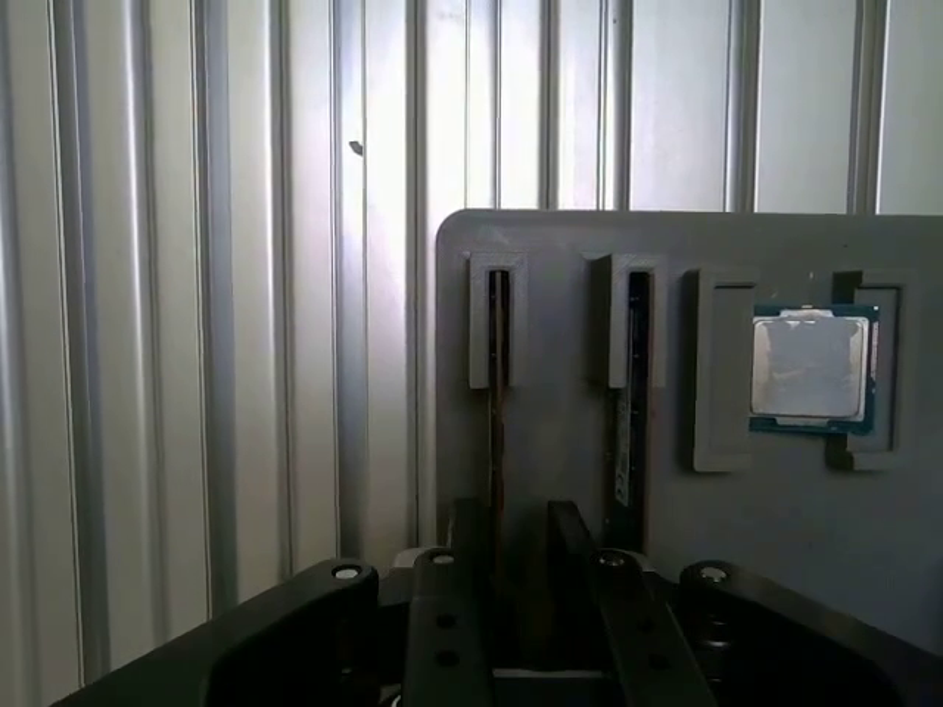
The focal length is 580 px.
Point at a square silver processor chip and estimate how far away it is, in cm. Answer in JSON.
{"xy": [814, 376], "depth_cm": 16.5}
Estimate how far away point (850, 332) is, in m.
0.163
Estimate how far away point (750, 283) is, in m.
0.164
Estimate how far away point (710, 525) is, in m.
0.176
